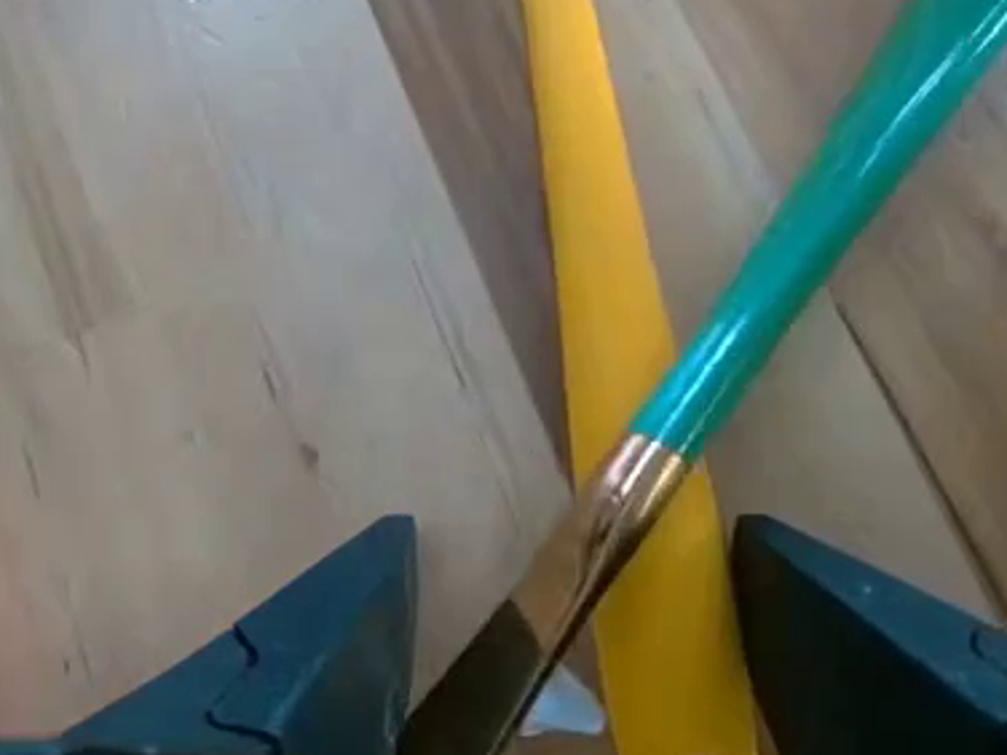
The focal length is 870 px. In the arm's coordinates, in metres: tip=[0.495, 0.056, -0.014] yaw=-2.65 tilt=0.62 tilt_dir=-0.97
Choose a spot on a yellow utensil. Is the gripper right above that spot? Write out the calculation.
Yellow utensil: pixel (678, 692)
Going straight down, the gripper lands at: (589, 545)
Offset right in the picture ≈ 0.009 m
Offset up in the picture ≈ -0.016 m
Picture right, in the arm's axes = (cos(yaw), sin(yaw)) = (cos(-2.65), sin(-2.65)) = (-0.882, -0.472)
Picture up, in the arm's axes = (-sin(yaw), cos(yaw)) = (0.472, -0.882)
Move = offset right × picture right + offset up × picture up = 0.009 × (-0.882, -0.472) + (-0.016) × (0.472, -0.882) = (-0.015, 0.010) m
New position = tip + move = (0.495, 0.056) + (-0.015, 0.010) = (0.480, 0.066) m
Length of the move = √((-0.015)² + 0.010²) = 0.018 m
Lined up (within 0.02 m)? 0.018 < 0.02, so yes
